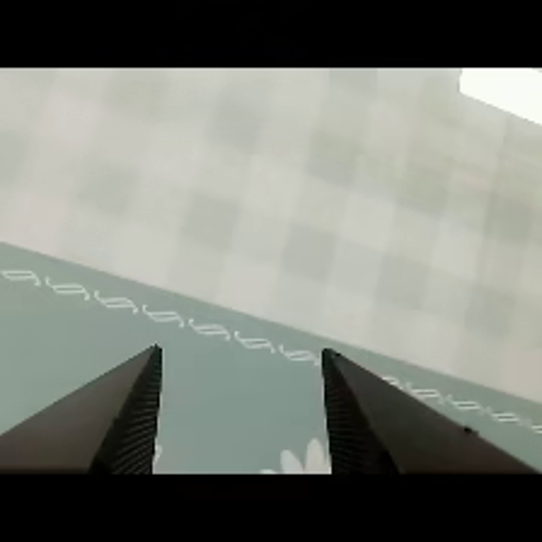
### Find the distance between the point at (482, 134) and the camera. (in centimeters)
47.4 cm

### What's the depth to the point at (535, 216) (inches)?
18.8 in

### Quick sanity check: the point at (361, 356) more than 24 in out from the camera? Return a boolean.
false

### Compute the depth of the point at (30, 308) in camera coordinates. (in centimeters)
39.4 cm

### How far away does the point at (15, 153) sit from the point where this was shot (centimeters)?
40.4 cm

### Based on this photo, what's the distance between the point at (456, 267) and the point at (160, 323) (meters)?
0.235 m

